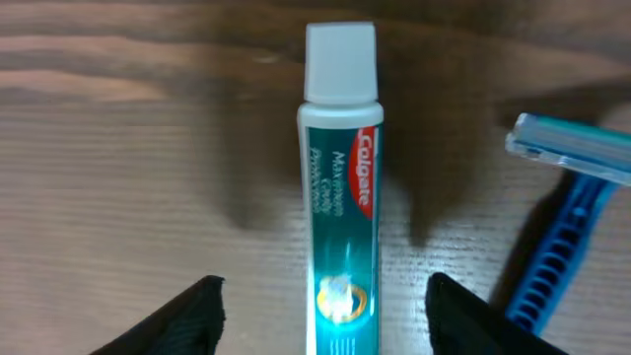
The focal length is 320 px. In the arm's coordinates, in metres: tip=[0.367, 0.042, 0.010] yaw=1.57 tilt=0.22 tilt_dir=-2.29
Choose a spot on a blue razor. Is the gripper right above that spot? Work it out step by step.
Blue razor: at (588, 149)
Going straight down, the gripper lands at: (314, 290)
Error right in the picture ≈ 0.067 m
Error up in the picture ≈ 0.045 m
Picture right, in the arm's axes = (cos(yaw), sin(yaw)) = (cos(1.57), sin(1.57)) = (0.001, 1.000)
Picture up, in the arm's axes = (-sin(yaw), cos(yaw)) = (-1.000, 0.001)
Move = error right × picture right + error up × picture up = 0.067 × (0.001, 1.000) + 0.045 × (-1.000, 0.001) = (-0.045, 0.067) m
New position = tip + move = (0.367, 0.042) + (-0.045, 0.067) = (0.322, 0.109) m
Length of the move = √((-0.045)² + 0.067²) = 0.081 m
Lined up (within 0.02 m)? 0.081 ≥ 0.02, so no
